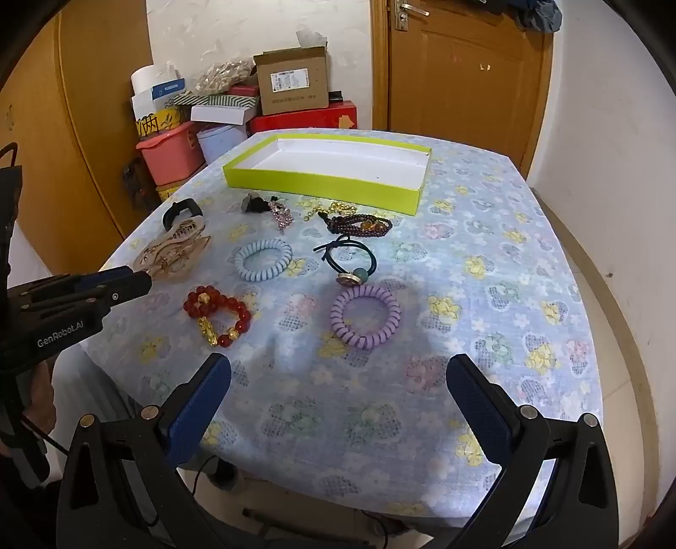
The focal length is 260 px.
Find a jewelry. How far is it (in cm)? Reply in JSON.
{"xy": [372, 340], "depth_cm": 17.5}
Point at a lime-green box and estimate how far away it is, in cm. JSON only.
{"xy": [374, 172], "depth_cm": 34.4}
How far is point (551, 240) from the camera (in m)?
0.245
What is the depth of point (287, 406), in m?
0.149
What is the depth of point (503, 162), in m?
0.397
